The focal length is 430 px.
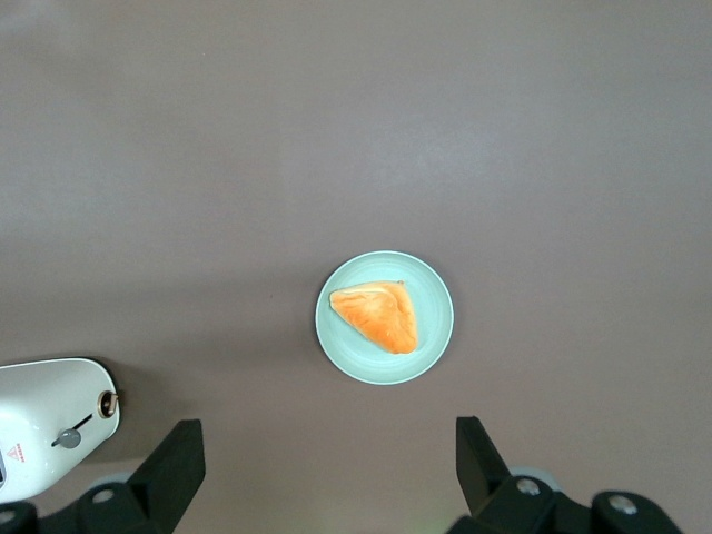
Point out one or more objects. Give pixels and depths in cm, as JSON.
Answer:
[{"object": "cream toaster", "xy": [46, 421], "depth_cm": 51.8}]

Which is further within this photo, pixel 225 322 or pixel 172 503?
pixel 225 322

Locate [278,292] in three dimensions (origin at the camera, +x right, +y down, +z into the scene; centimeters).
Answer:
(-12.4, 3.6, 64.8)

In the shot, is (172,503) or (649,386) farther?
(649,386)

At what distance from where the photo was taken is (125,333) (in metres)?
0.65

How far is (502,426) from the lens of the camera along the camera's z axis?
26.79 inches

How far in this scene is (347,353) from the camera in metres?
0.65

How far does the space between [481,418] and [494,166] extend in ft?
1.29

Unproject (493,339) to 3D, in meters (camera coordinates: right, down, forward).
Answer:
(0.205, 0.111, 0.663)

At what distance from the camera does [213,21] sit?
0.60 m

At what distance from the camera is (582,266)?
0.65m

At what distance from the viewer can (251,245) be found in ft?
2.10

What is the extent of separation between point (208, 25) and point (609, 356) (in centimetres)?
77.8

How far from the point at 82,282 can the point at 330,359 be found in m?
0.39

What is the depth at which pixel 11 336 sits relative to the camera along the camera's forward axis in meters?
0.65

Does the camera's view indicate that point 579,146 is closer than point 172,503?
No

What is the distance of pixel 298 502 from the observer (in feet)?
2.27

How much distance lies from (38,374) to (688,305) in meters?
0.97
